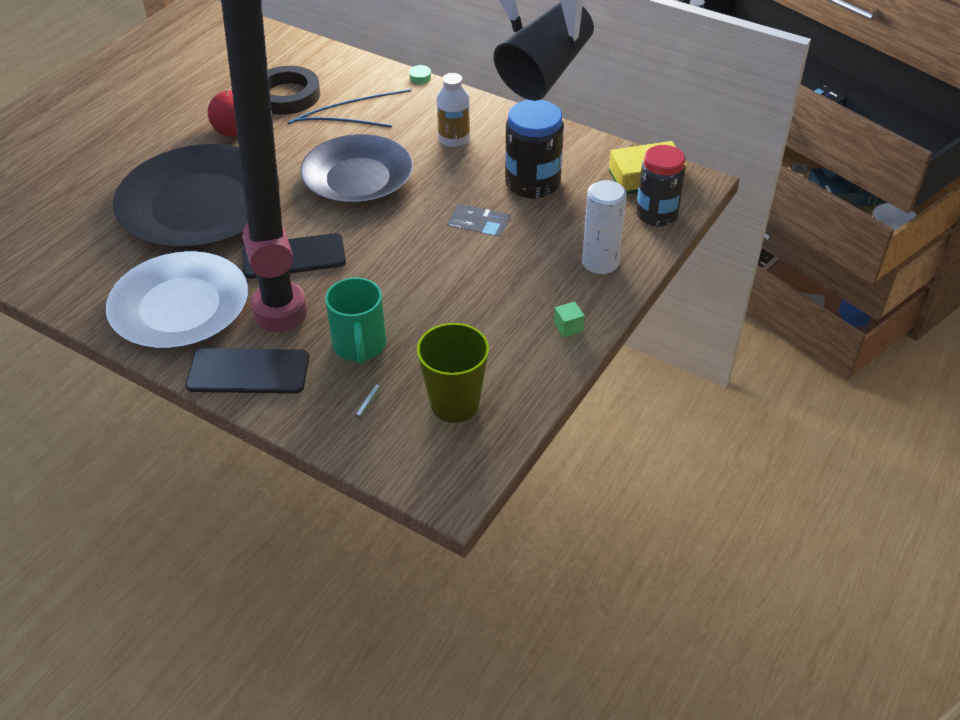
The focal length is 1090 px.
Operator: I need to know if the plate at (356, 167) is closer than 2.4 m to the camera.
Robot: yes
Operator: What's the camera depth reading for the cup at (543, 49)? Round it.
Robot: 1.3 m
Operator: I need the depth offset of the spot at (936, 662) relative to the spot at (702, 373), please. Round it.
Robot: -0.4 m
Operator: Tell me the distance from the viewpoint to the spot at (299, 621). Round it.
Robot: 1.9 m
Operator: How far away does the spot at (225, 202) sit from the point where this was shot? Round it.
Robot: 1.7 m
